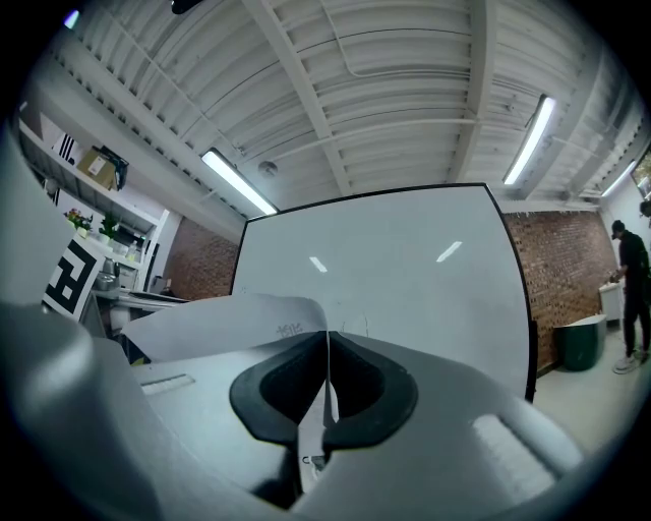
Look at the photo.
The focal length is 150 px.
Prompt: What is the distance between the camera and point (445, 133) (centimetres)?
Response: 107.4

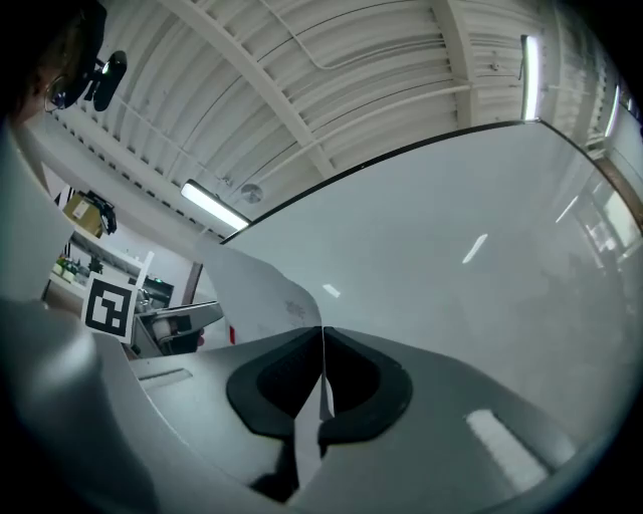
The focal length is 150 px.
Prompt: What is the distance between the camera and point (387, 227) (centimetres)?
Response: 19.1

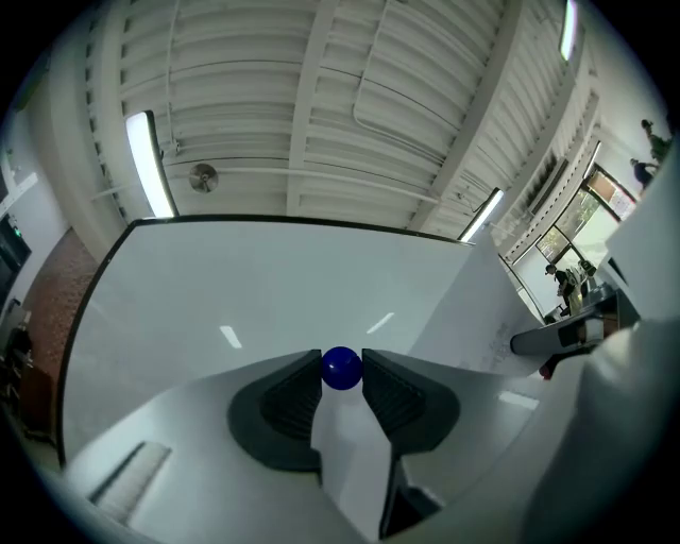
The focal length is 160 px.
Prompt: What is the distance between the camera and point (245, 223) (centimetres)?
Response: 23.4

